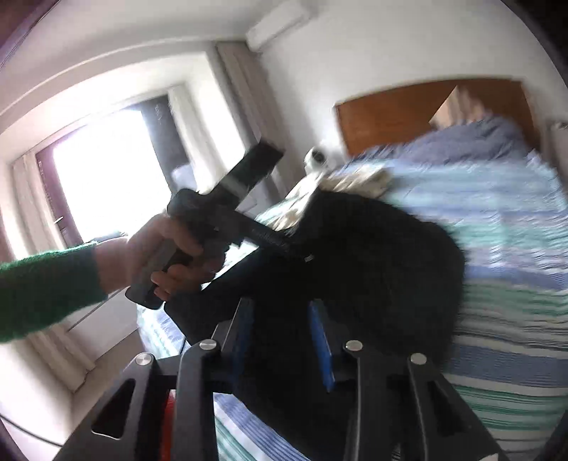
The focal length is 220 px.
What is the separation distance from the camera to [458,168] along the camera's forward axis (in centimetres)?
79.1

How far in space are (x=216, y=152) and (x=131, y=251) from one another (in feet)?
8.321

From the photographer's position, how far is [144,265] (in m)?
0.167

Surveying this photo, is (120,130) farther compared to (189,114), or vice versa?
(189,114)

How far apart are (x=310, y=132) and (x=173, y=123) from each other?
66.61 inches

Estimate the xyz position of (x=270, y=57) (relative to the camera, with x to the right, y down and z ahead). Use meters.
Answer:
(-0.144, -2.035, 1.717)

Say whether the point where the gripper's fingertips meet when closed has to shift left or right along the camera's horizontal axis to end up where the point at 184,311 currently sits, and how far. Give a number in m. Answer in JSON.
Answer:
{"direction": "left", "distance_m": 0.085}

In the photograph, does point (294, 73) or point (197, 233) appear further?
point (294, 73)

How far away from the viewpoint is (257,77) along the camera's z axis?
1.884 meters

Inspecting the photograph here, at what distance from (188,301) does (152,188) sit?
2.519m

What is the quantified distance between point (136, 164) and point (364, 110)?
95.07 inches

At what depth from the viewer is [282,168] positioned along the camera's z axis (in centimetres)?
226.4

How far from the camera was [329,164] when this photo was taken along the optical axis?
6.931 feet

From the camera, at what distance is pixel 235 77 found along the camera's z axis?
5.755 feet

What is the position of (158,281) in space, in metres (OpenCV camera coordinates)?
(-0.108, 0.032, 0.163)

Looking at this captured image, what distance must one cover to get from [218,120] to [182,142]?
1.988 feet

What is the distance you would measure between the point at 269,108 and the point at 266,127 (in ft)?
0.854

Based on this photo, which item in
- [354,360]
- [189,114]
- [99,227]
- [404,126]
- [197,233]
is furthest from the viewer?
[189,114]

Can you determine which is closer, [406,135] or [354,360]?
[354,360]

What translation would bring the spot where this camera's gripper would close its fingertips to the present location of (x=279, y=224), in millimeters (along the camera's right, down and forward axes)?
(-15, -108, 657)

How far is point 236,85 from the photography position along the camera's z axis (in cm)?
178.2

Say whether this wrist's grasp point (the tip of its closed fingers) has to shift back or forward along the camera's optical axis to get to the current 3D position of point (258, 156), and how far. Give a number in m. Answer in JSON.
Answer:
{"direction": "forward", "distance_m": 0.043}

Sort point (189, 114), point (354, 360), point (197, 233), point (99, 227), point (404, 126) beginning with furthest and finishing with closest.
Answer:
1. point (189, 114)
2. point (99, 227)
3. point (404, 126)
4. point (197, 233)
5. point (354, 360)

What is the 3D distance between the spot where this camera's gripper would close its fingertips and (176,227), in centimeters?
9.6

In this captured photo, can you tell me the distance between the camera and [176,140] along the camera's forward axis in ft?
7.328

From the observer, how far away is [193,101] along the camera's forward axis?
6.877 feet

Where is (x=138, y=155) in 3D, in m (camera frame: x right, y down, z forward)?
(-1.672, -1.015, 1.940)
